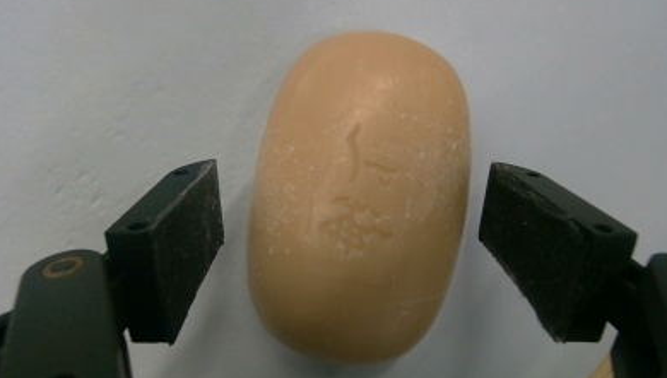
The distance from the camera to the surface at x=159, y=202 is 7.7cm.
How much farther the surface at x=240, y=305 is than the surface at x=337, y=182 from the camera: 2.5cm.
The camera sees the tan oval soap bar seen at x=360, y=194 at a depth of 9.3cm.
Of the surface at x=418, y=307 and the surface at x=642, y=199, the one nearer the lens is the surface at x=418, y=307.
